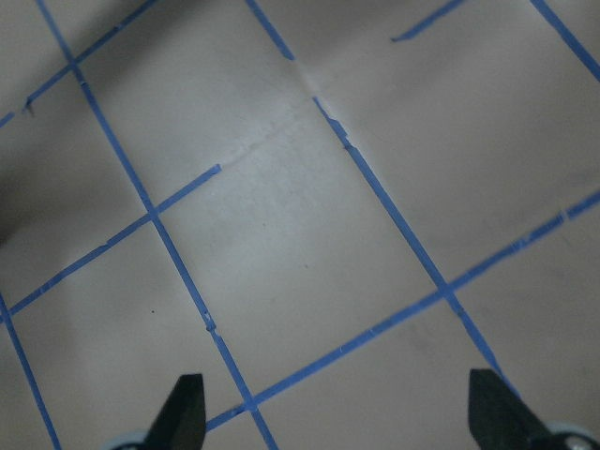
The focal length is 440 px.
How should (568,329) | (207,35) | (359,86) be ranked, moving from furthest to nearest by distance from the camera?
(207,35), (359,86), (568,329)

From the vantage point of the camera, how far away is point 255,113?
506 mm

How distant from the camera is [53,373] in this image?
0.537m

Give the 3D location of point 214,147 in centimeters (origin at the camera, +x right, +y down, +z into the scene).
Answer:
(-10.4, -9.1, 51.5)

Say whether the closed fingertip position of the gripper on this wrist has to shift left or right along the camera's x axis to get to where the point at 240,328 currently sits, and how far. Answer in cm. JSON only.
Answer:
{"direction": "left", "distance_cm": 8.0}

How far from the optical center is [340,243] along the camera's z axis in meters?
0.468

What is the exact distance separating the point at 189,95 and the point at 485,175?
1.149 ft

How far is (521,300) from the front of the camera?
0.420m

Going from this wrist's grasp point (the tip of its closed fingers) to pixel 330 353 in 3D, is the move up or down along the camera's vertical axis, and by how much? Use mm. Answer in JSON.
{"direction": "down", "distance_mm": 78}

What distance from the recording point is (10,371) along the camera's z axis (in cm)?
55.2

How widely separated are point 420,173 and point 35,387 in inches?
20.90

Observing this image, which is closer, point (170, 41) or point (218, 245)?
point (218, 245)

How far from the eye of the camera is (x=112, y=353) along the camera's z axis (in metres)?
0.519

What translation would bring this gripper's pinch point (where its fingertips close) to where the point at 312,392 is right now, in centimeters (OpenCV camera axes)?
(0.0, 11.8, 29.9)

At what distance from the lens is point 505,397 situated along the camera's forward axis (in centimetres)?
12.4

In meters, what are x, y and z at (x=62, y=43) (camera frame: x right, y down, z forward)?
(-0.323, -0.245, 0.585)

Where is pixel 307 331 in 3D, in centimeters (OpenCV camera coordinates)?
(0.6, 11.4, 46.6)

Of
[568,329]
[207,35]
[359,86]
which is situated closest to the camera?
[568,329]

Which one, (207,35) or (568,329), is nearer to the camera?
(568,329)

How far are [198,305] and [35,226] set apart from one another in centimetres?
25.4

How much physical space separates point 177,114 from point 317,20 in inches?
7.84

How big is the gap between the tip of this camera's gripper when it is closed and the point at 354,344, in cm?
30.4

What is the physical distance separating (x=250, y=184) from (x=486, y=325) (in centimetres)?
28.8

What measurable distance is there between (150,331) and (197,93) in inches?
11.38

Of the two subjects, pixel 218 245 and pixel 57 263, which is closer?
pixel 218 245

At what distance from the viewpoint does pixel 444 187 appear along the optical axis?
44.8cm

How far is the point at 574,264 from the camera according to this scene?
16.22 inches
